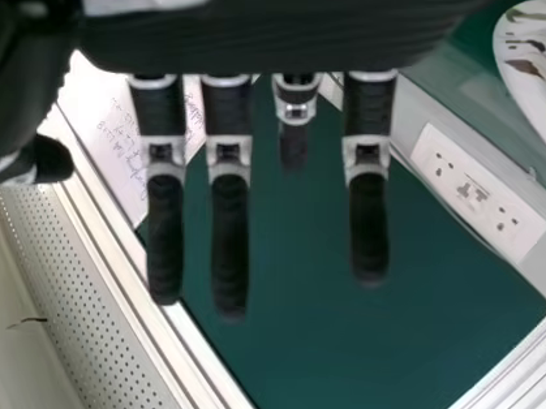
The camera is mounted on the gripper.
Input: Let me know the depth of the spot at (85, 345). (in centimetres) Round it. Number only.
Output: 85
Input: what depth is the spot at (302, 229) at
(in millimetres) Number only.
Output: 758
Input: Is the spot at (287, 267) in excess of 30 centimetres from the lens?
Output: Yes.
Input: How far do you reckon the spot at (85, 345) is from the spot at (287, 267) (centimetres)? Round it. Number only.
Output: 43
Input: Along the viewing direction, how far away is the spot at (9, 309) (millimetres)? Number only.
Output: 840
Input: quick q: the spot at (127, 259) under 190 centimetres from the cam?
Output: Yes.
